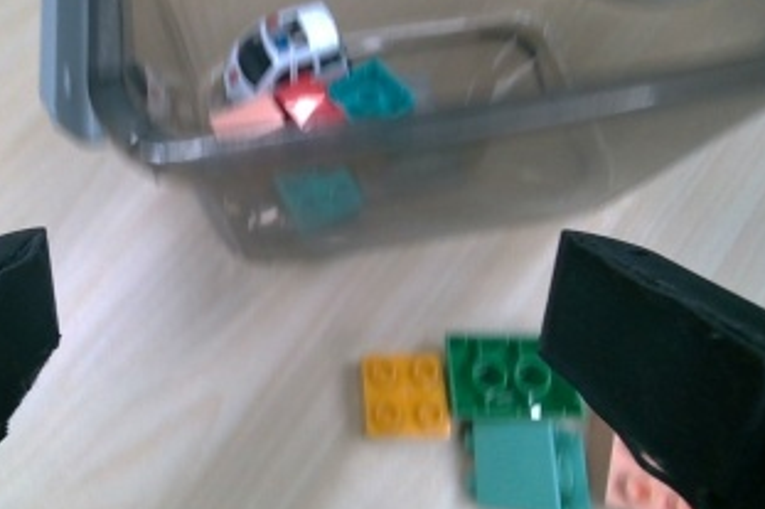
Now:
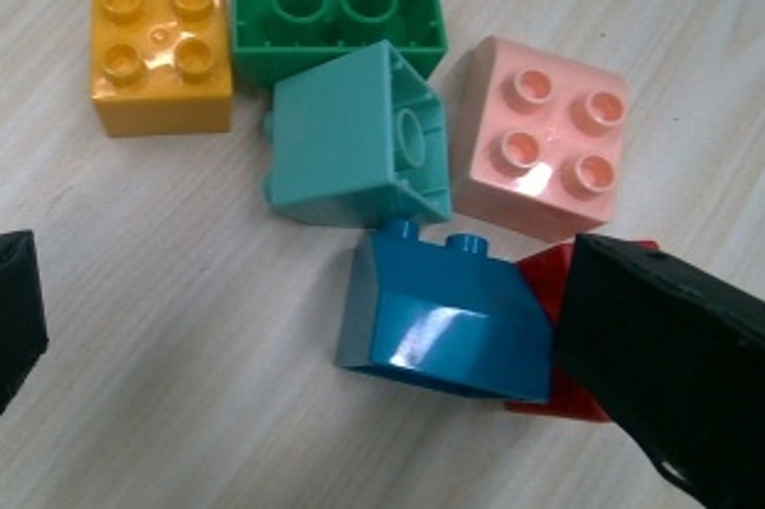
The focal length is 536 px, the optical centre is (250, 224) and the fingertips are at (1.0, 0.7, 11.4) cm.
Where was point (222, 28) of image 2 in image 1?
[443, 393]
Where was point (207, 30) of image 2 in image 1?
[434, 394]
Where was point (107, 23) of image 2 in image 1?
[375, 386]
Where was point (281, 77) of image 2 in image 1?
[478, 422]
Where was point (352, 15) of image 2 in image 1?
[523, 384]
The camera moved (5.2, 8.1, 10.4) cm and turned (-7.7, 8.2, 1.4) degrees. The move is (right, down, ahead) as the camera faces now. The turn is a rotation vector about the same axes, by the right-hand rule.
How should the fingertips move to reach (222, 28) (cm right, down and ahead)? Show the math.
In image 1: (443, 393)
Lens distortion: small
Without the rotation = (443, 393) rotated by (7.7, -8.2, -1.4) degrees = (358, 308)
Disparity in y = 308 - 28 = 280 px
Pixels from centre = 308 - 224 = 84 px
Depth = (focal length * move down - pixels from centre * move ahead) / disparity = (536 * 8.1 - 84 * 10.4) / 280 = (4341.6 - 873.6) / 280 = 3468 / 280 = 12.4 cm
Right of the camera = (x - centre x) * depth / focal length = (222 - 250) * 12.4 / 536 = -0.6 cm
Down from the camera = (y - centre y) * depth / focal length = (28 - 224) * 12.4 / 536 = -4.5 cm
From the fingertips = (right, down, depth) - fingertips = (-0.6, -4.5, 12.4) - (1.0, 0.7, 11.4) = (-1.6, -5.2, 1.0) cm
Between the fingers? no
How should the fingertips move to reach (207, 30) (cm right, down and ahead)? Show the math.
In image 1: (434, 394)
Lens distortion: small
Without the rotation = (434, 394) rotated by (7.7, -8.2, -1.4) degrees = (350, 309)
Disparity in y = 309 - 30 = 279 px
Pixels from centre = 309 - 224 = 85 px
Depth = (focal length * move down - pixels from centre * move ahead) / disparity = (536 * 8.1 - 85 * 10.4) / 279 = (4341.6 - 884) / 279 = 3457.6 / 279 = 12.4 cm
Right of the camera = (x - centre x) * depth / focal length = (207 - 250) * 12.4 / 536 = -1.0 cm
Down from the camera = (y - centre y) * depth / focal length = (30 - 224) * 12.4 / 536 = -4.5 cm
From the fingertips = (right, down, depth) - fingertips = (-1.0, -4.5, 12.4) - (1.0, 0.7, 11.4) = (-2.0, -5.2, 1.0) cm
Between the fingers? no
